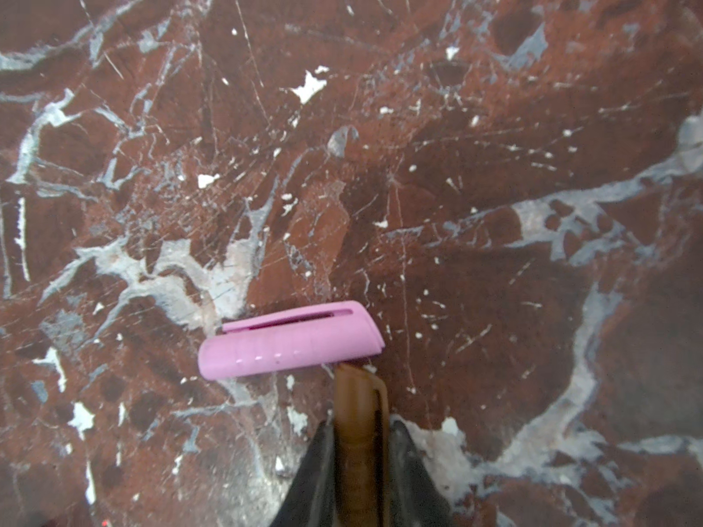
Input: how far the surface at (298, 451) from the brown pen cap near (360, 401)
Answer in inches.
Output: 1.2 inches
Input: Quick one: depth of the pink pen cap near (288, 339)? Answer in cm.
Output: 9.4 centimeters
